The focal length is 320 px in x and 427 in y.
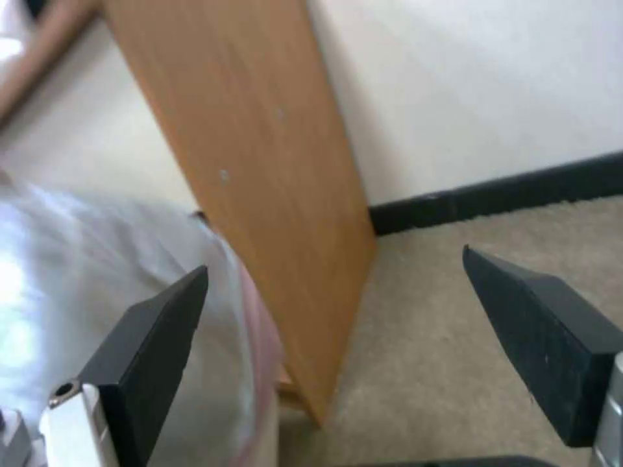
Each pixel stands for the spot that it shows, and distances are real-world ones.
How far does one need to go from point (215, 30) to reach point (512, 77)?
445mm

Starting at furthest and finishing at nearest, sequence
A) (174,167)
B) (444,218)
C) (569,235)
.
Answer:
(444,218) → (569,235) → (174,167)

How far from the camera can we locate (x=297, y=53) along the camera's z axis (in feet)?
1.647

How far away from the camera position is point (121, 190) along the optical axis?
378mm

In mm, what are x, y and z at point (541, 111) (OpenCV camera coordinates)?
(364, -148, 493)

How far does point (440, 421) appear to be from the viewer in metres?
0.371

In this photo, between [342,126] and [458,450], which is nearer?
[458,450]

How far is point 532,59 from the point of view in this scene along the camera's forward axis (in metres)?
0.471

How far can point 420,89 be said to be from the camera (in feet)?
1.768

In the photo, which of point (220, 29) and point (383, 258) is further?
point (383, 258)

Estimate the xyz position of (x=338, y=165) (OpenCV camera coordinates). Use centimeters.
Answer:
(4.6, -9.4, 55.5)

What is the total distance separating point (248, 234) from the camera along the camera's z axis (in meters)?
0.373

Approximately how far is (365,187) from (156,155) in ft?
1.345

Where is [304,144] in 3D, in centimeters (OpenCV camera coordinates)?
(-1.2, -10.5, 48.7)

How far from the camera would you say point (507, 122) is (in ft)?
1.683

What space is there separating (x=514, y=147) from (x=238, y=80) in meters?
0.448

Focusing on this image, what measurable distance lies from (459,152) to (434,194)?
6.8 cm

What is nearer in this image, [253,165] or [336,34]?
[253,165]

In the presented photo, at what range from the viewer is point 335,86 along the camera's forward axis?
58.1 cm

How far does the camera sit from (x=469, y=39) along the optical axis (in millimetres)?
486

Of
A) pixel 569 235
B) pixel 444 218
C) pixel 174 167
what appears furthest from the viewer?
pixel 444 218

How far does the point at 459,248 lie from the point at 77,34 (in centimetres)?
54.3

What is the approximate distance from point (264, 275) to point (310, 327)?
99 millimetres
